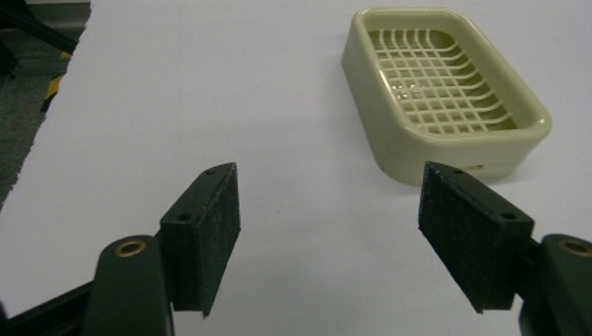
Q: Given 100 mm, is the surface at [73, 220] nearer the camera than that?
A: no
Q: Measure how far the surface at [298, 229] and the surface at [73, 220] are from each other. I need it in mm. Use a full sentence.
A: The distance from the surface at [298, 229] to the surface at [73, 220] is 104 mm.
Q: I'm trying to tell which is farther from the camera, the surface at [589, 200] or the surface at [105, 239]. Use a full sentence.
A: Comparing the surface at [105, 239] and the surface at [589, 200], the more distant object is the surface at [589, 200].
